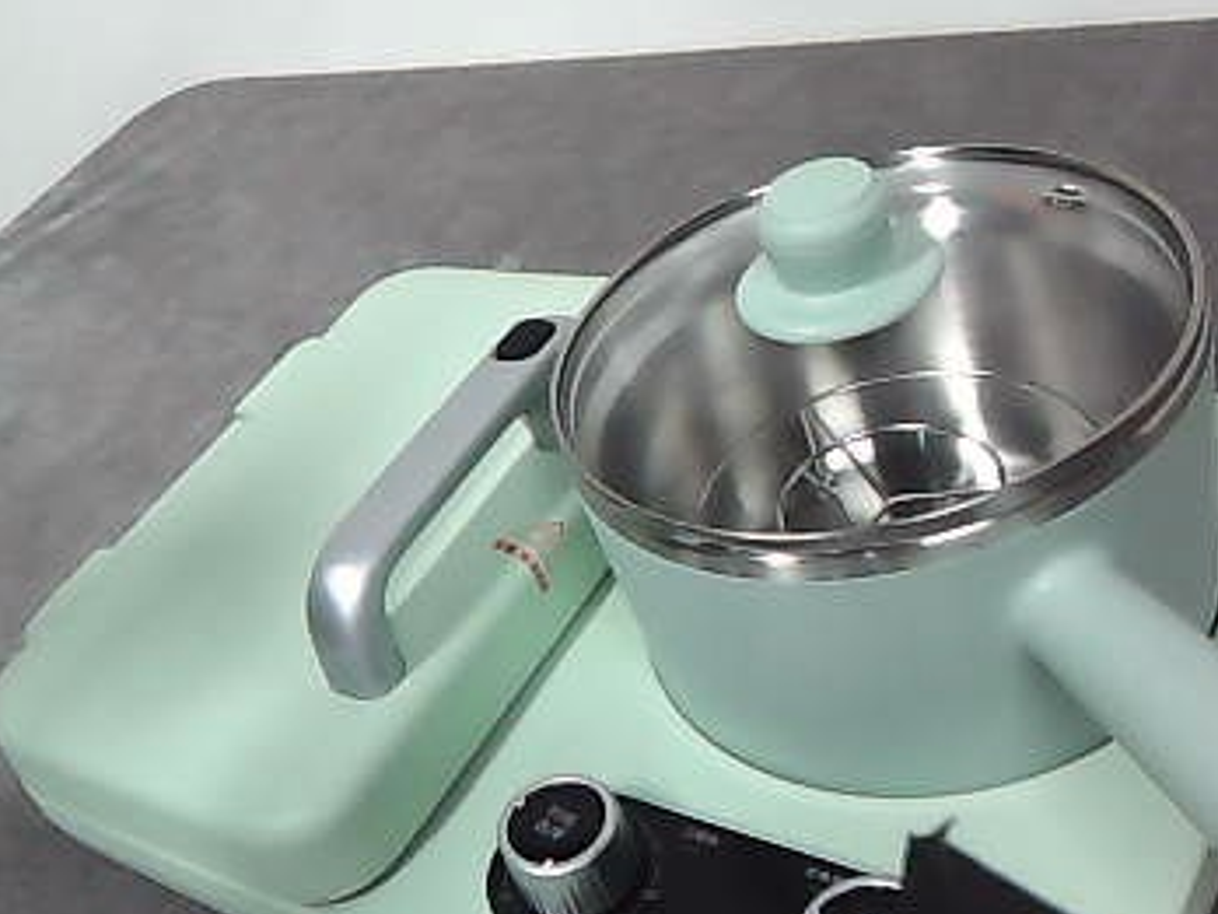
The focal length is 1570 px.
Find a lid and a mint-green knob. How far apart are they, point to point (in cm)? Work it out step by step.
Lid: at (897, 355), depth ≈ 38.5 cm
Mint-green knob: at (834, 274), depth ≈ 37.4 cm
Gap in the image plane ≈ 2.6 cm
Depth gap = 38.5 - 37.4 = 1.1 cm
Total distance = √(gap in the image plane² + depth gap²) = √(2.6² + 1.1²) = 2.8 cm
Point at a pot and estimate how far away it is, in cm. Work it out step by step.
Location: (883, 425)
Edge pixels: (839, 785), (980, 150)
Span in pixels = √((980 - 839)² + (785 - 150)²) = 650 px
Actual span ≈ 17.3 cm
Depth = focal length · actual span / span in pixels = 1570 · 17.3 / 650 = 41.8 cm
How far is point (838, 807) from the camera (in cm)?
40.3
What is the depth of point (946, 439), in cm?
38.1
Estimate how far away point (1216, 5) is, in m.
0.711
